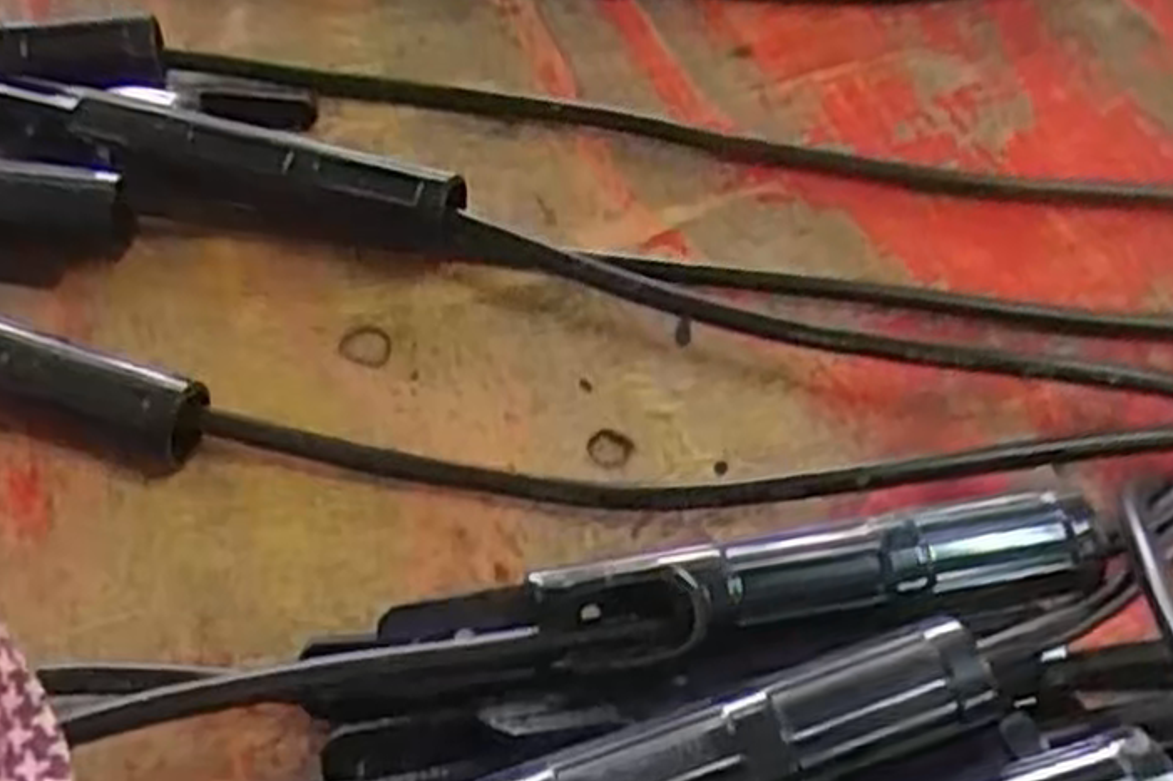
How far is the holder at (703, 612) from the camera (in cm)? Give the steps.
Opposite edges: (315, 652), (1095, 511)
Actual span ≈ 21.0 cm
Span in pixels = sqrt((1095 - 315)^2 + (652 - 511)^2) = 793 px
Focal length ≈ 1240 px
Depth = focal length * actual span / span in pixels = 1240 * 21.0 / 793 = 32.8 cm
